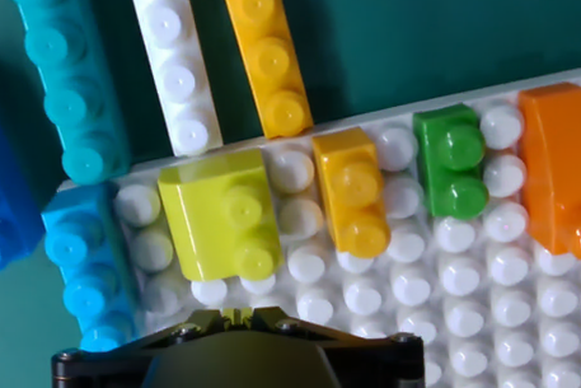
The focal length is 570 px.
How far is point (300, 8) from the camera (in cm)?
35.7
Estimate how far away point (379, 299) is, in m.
0.374
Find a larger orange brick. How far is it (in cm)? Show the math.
Pixel: (560, 146)
Opposite edges: (545, 87), (576, 256)
Span in pixels = √((576 − 545)² + (256 − 87)²) = 172 px
Real span ≈ 10.2 cm
Distance from the camera = focal length × real span / span in pixels = 570 × 10.2 / 172 = 33.8 cm
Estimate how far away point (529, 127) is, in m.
0.348
